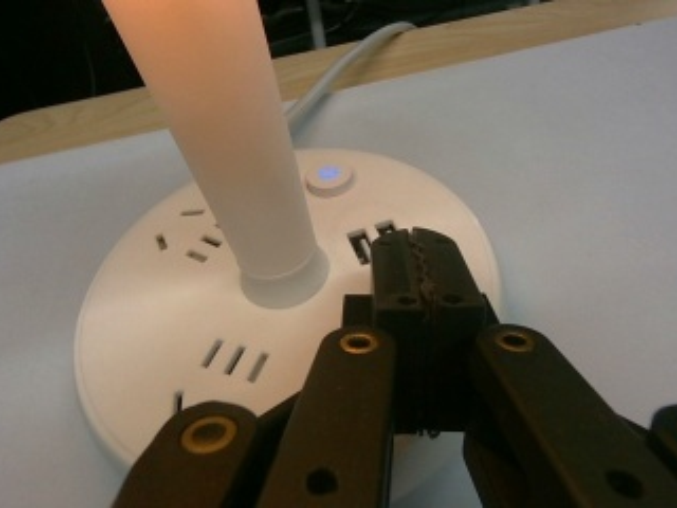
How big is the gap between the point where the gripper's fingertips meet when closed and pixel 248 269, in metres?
0.040

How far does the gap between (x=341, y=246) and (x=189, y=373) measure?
0.052 meters

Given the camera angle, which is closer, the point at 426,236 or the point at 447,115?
the point at 426,236

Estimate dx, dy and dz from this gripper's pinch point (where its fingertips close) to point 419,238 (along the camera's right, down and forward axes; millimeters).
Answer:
(3, -11, -7)

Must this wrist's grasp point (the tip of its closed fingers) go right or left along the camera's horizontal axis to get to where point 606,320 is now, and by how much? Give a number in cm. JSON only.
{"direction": "right", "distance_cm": 6.7}

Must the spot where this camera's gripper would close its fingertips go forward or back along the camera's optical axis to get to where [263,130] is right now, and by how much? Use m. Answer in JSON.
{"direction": "back", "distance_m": 0.023}

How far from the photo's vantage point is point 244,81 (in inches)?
3.20

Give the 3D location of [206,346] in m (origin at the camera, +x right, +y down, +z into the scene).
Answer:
(-0.033, 0.023, 0.117)

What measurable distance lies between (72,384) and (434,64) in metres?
0.264

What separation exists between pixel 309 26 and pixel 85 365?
1664 millimetres

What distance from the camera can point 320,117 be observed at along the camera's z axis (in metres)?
0.237

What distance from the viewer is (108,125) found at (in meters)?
0.301

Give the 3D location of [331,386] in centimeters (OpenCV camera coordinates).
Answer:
(-0.1, 1.8, 6.3)

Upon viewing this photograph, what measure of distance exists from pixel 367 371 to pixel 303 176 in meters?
0.099

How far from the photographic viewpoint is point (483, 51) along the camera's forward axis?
0.296 metres

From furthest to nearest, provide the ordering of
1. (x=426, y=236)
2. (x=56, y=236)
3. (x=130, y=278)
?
(x=56, y=236) → (x=130, y=278) → (x=426, y=236)

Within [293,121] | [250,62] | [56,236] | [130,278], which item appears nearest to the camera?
[250,62]

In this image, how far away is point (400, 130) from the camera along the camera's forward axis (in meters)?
0.219

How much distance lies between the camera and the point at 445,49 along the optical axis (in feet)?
1.003

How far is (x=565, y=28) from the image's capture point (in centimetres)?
30.1

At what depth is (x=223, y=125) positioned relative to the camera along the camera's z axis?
85 millimetres

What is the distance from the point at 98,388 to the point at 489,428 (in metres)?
0.093

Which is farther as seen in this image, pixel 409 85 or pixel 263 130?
pixel 409 85

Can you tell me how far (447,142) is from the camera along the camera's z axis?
0.681 ft

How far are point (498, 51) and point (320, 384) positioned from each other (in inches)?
11.59

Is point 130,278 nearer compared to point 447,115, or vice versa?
point 130,278

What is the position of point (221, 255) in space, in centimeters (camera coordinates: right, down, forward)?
(-3.4, 0.0, 13.8)
